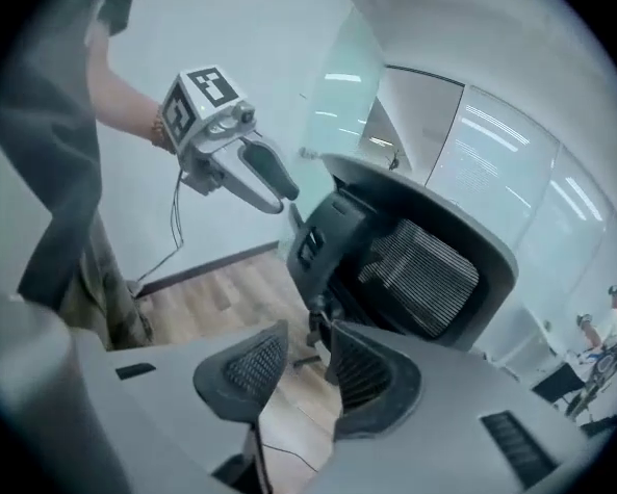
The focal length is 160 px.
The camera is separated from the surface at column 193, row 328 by 80.9 cm.
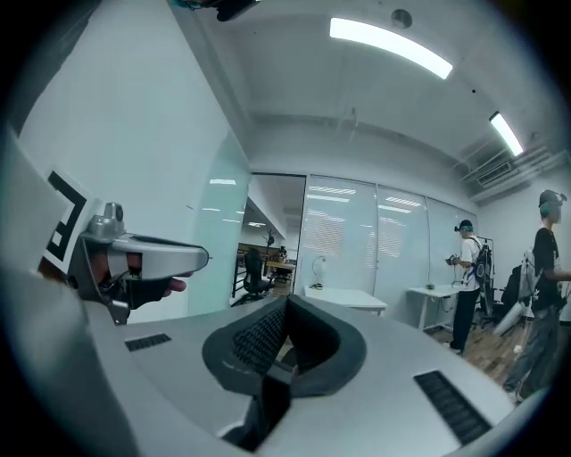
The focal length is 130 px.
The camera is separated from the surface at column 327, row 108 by 174.0 cm.
